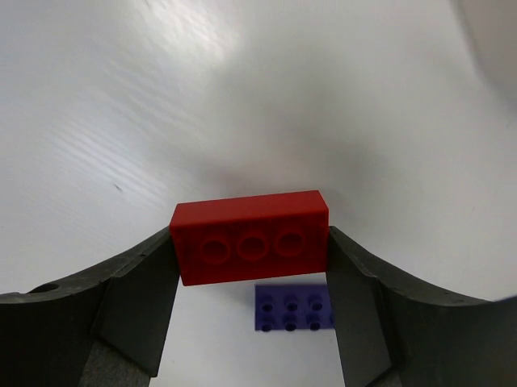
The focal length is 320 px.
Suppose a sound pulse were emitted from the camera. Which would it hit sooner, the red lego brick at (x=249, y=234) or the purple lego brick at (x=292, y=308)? The red lego brick.
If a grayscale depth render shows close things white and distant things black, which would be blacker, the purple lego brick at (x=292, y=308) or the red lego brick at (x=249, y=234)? The purple lego brick.
